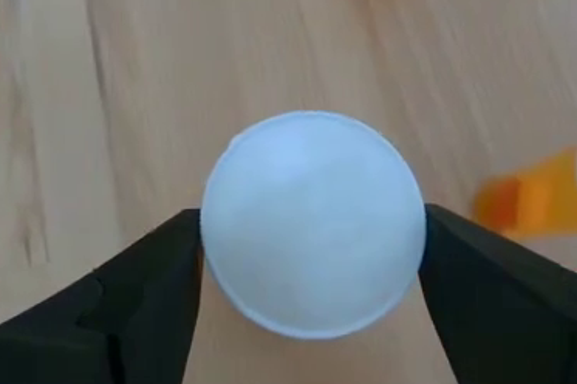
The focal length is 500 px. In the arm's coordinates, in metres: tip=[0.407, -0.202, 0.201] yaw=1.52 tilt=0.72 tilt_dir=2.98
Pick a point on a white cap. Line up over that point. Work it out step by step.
White cap: pixel (313, 222)
Spot straight below the gripper: (311, 229)
Gap right in the image ≈ -0.002 m
Gap up in the image ≈ 0.000 m
Image right, in the arm's axes = (cos(yaw), sin(yaw)) = (cos(1.52), sin(1.52)) = (0.051, 0.999)
Image up, in the arm's axes = (-sin(yaw), cos(yaw)) = (-0.999, 0.051)
Move = gap right × image right + gap up × image up = -0.002 × (0.051, 0.999) + 0.000 × (-0.999, 0.051) = (0.000, -0.002) m
Goal = tip + move = (0.407, -0.202) + (0.000, -0.002) = (0.407, -0.204) m
Length of the move = √(0.000² + (-0.002)²) = 0.002 m
Lined up before moving (within 0.02 m)? 0.002 < 0.02, so yes
